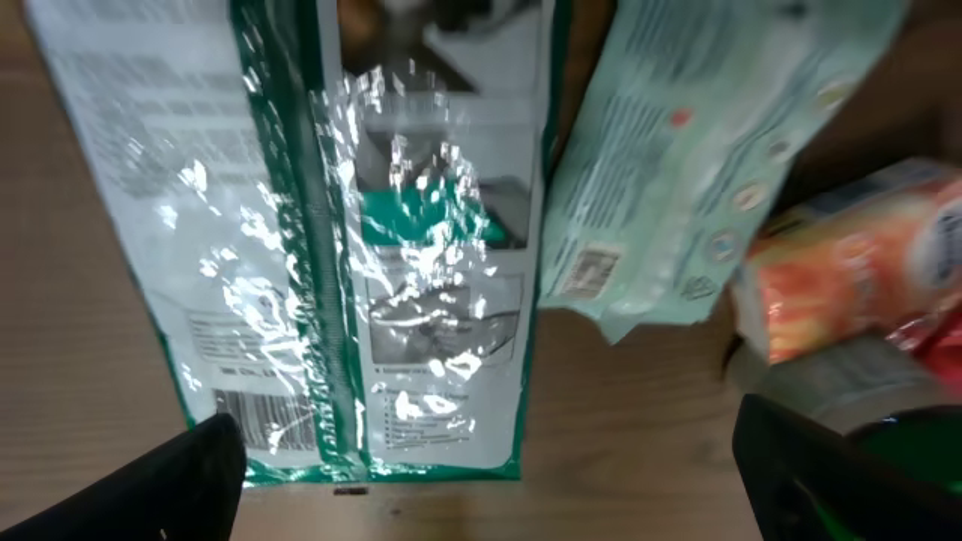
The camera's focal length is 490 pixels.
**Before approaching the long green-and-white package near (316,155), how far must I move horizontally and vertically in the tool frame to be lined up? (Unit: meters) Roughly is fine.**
Aligning the claw with the long green-and-white package near (316,155) in the gripper's frame takes 0.04 m to the left and 0.04 m up.

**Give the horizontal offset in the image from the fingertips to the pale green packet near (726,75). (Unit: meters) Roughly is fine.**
I need to move sideways to line up with the pale green packet near (726,75), and the move is 0.07 m to the right.

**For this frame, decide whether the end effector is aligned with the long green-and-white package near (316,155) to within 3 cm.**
no

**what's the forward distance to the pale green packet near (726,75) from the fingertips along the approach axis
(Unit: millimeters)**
For the fingertips to be even with the pale green packet near (726,75), the arm must advance 66 mm.

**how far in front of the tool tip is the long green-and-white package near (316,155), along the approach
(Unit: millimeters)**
To be level with the long green-and-white package near (316,155), the gripper must still advance 61 mm.

